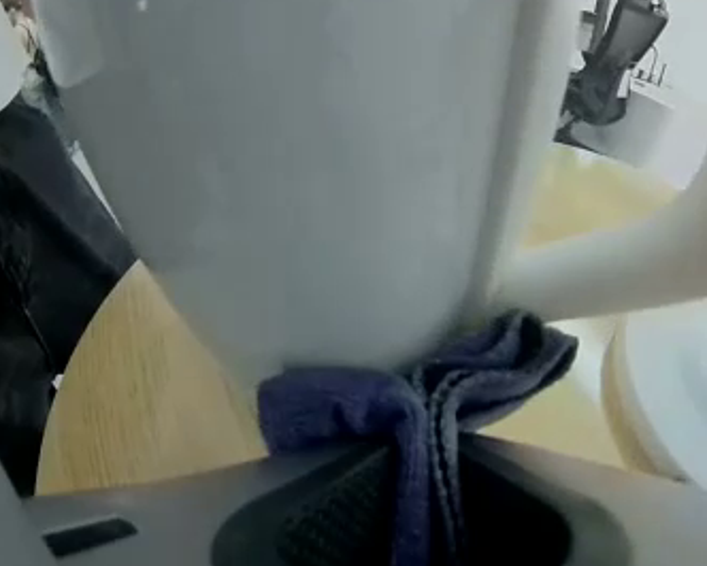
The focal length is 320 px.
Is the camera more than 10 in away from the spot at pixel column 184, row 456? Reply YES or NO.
NO.

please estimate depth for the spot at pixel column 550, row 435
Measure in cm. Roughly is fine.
Looks like 11 cm.

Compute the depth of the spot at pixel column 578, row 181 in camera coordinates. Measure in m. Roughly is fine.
Depth: 0.25 m.

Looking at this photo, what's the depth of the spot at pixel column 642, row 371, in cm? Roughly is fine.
Estimated at 11 cm.

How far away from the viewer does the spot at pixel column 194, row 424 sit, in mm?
Its depth is about 147 mm.

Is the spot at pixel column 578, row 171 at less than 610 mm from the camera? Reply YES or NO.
YES.

